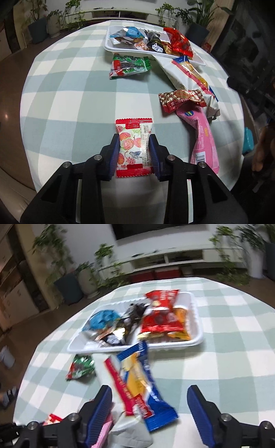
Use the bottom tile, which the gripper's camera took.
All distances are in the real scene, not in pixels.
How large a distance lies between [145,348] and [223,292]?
0.306 meters

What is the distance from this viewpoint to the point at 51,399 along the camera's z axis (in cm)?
24.2

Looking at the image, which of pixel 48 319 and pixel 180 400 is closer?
pixel 180 400

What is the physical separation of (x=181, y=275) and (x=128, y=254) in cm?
84.9

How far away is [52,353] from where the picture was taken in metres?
0.373

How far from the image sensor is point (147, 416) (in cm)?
15.4

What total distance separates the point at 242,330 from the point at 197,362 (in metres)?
0.118

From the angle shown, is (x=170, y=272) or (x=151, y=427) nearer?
(x=151, y=427)

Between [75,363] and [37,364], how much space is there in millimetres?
182

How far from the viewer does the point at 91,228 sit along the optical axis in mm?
1853

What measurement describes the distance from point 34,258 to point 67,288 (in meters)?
1.176

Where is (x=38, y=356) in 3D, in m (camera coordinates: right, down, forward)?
(-0.312, 0.055, 0.392)

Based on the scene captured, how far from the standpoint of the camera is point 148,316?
0.880ft

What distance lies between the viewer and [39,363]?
36.0 centimetres

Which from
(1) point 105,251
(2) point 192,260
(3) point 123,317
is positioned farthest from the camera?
(1) point 105,251

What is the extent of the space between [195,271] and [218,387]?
2.154m

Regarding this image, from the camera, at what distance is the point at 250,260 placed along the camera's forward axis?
4.406ft

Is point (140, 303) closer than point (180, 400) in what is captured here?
No

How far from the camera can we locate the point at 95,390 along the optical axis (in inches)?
9.11

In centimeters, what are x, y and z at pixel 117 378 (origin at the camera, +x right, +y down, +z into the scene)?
(-2.7, 5.6, 19.2)

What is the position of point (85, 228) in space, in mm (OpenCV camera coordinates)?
(-862, -1739, 1855)

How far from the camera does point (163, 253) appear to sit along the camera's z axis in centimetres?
172.5

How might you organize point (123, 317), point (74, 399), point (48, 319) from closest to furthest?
point (74, 399), point (123, 317), point (48, 319)
